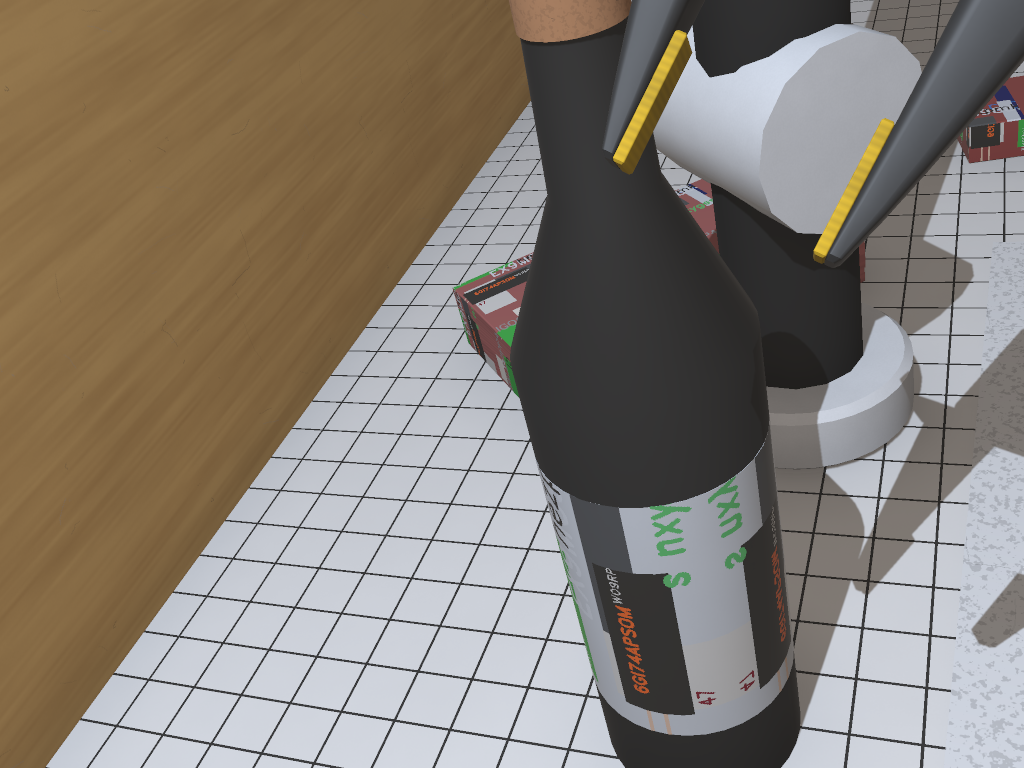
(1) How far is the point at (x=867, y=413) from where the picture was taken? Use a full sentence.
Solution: In this image, the depth of the point at (x=867, y=413) is roughly 0.526m.
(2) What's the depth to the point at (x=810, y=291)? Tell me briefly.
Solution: The scene depth at the point at (x=810, y=291) is 0.509m.
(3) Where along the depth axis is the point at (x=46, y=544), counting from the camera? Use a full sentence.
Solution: Looking through the camera, the point at (x=46, y=544) is about 0.495m away.
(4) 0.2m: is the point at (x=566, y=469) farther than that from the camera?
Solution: yes
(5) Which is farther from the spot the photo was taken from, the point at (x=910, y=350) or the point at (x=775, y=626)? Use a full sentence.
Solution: In this photo, of the point at (x=910, y=350) and the point at (x=775, y=626), the more distant one is the point at (x=910, y=350).
